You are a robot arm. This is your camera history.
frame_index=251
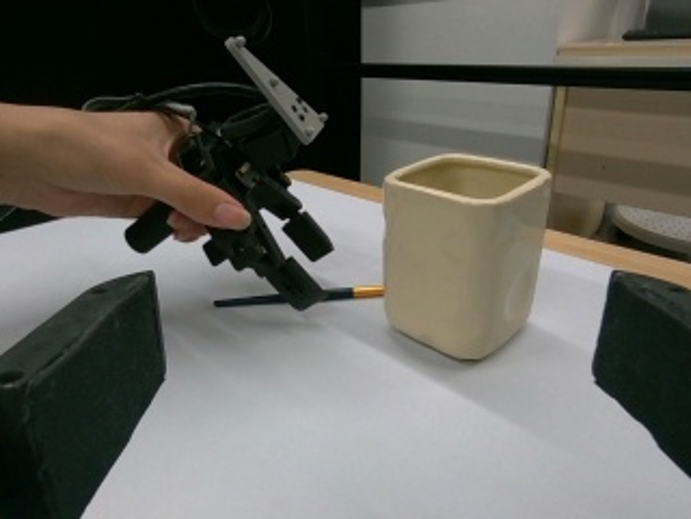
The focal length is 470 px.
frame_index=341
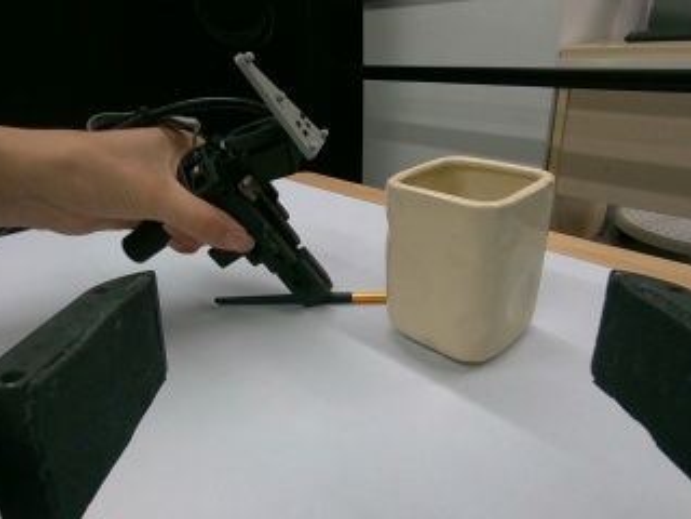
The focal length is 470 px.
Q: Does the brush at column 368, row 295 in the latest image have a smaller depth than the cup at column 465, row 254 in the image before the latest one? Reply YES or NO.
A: NO
